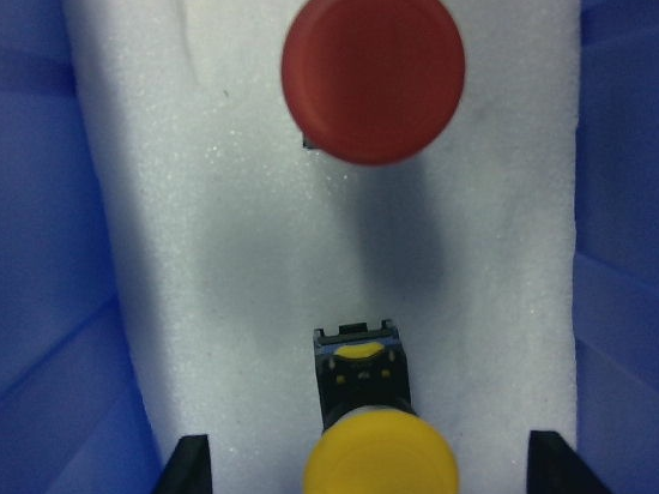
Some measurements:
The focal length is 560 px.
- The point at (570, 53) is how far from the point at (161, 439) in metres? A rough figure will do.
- About 0.20 metres apart.
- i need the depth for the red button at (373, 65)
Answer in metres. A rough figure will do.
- 0.11 metres.
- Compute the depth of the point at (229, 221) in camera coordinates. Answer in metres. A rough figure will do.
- Maybe 0.20 metres.
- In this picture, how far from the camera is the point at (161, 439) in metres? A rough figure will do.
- 0.21 metres, roughly.
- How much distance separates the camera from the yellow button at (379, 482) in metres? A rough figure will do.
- Close to 0.13 metres.
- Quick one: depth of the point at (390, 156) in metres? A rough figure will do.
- Close to 0.12 metres.
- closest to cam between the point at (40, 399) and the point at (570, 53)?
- The point at (40, 399) is closer.
